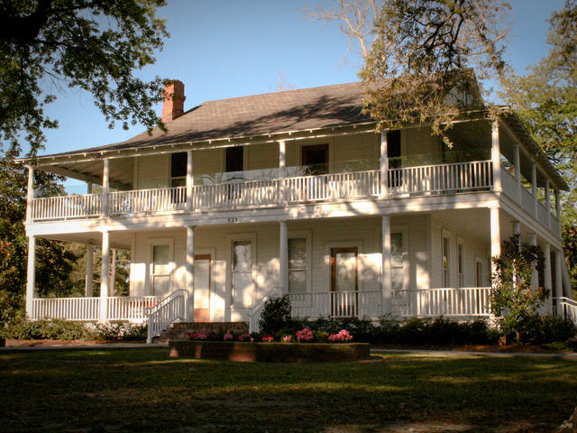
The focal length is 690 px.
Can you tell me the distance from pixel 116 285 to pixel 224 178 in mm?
33117

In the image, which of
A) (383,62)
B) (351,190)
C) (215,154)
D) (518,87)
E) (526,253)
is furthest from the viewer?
(518,87)

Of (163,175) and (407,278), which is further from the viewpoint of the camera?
(163,175)

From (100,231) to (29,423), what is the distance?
60.4 feet

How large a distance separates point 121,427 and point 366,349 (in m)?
7.46

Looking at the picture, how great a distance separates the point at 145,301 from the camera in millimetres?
23594

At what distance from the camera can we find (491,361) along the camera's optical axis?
12.7m

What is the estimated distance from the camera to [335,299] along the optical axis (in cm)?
2202

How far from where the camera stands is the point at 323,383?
9.00 metres

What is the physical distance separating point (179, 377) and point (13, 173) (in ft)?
78.7

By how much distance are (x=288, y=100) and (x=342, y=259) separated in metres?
7.15

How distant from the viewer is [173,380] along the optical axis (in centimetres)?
932

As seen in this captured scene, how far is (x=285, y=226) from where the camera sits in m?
21.3

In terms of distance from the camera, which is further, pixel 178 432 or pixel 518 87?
pixel 518 87

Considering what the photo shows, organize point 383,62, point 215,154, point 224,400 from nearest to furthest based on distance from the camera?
point 224,400, point 383,62, point 215,154

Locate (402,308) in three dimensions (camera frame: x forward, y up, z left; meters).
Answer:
(20.05, -2.68, -3.34)

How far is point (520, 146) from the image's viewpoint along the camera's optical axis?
22.1 meters

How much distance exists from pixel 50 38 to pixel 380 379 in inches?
419

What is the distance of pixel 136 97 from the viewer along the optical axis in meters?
16.3

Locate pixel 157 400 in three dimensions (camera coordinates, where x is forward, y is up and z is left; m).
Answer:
(7.45, -2.00, 1.43)

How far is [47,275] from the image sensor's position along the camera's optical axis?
3094 cm

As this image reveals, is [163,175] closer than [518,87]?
Yes

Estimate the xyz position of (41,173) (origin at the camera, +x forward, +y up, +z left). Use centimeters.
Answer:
(3203, 200, 1157)
